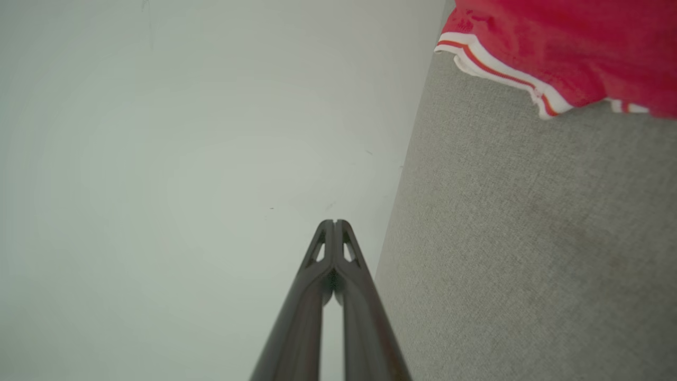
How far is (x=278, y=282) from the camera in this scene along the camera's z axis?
45.2 cm

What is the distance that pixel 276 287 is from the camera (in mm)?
456

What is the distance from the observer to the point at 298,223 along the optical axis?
0.42 metres
